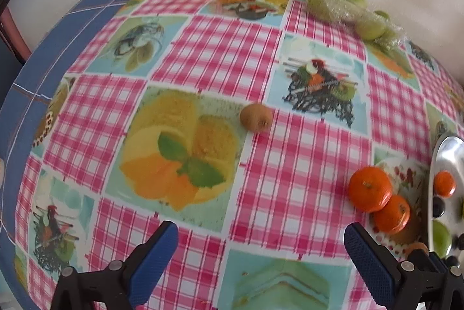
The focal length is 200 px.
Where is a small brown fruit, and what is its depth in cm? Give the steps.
Position in the image: (255, 117)
Opposite edges: (241, 110), (270, 125)
Size in the image = sqrt((270 - 241)^2 + (125 - 110)^2) = 33 px
Physical size ≈ 2.6 cm
Distance from the camera = focal length * physical size / size in the image = 200 * 2.6 / 33 = 15.8 cm
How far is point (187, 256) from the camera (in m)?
0.138
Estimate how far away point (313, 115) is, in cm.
18.9
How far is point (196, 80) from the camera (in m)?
0.181
